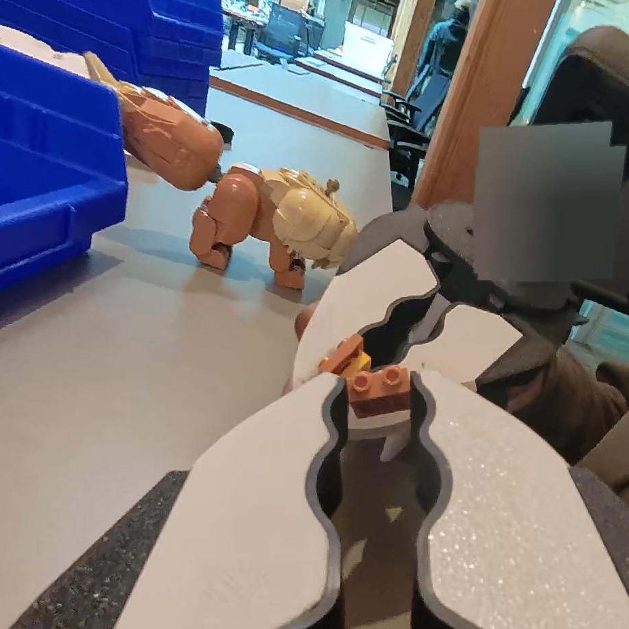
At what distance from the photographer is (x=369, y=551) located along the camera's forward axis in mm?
222

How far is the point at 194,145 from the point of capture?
1.382 feet

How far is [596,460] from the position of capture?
26.8 centimetres

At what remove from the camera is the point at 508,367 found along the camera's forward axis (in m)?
0.191

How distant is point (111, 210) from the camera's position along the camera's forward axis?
1.285 feet

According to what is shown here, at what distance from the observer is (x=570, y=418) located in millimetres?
315

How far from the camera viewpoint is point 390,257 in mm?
221

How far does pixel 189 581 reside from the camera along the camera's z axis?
7.1cm
